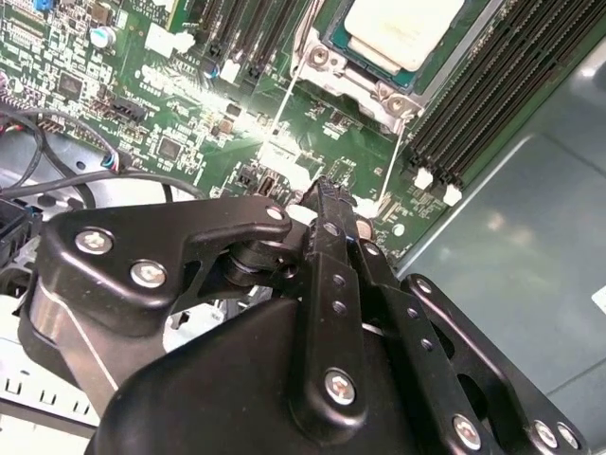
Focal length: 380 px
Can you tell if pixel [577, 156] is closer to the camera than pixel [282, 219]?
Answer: No
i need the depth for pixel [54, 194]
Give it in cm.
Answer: 25.2 cm
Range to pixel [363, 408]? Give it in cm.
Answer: 6.1 cm
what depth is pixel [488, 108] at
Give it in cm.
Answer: 19.4 cm
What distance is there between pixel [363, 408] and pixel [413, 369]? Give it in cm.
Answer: 2.0 cm
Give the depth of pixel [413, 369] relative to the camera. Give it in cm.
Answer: 7.6 cm
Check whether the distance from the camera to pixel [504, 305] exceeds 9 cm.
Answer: Yes
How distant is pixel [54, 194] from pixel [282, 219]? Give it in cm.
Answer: 21.4 cm
